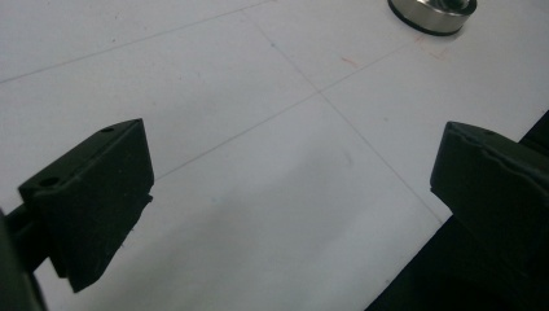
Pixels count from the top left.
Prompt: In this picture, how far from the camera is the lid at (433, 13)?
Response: 22.9 centimeters

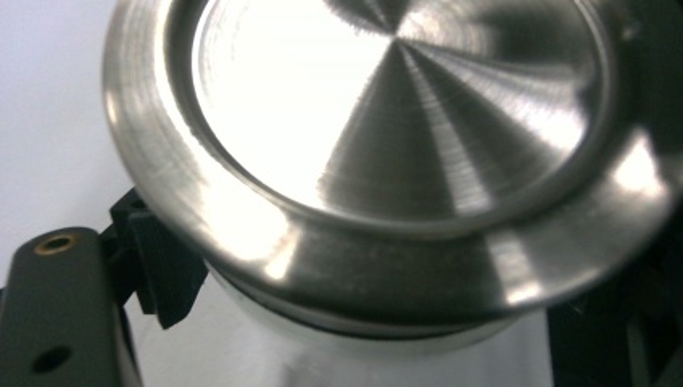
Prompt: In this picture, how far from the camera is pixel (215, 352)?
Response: 16.7 centimeters

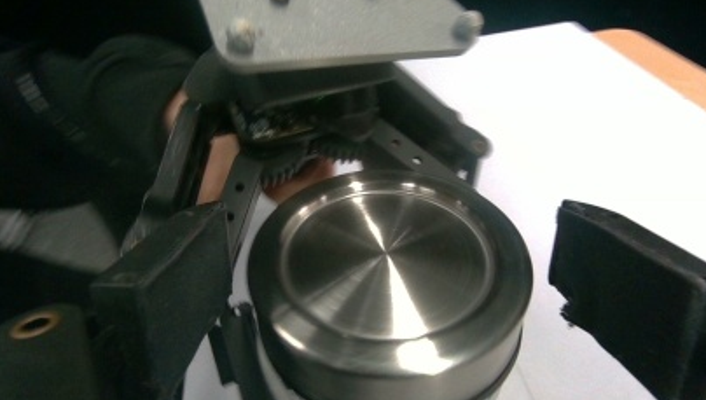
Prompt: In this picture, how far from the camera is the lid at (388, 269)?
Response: 9.9 centimeters

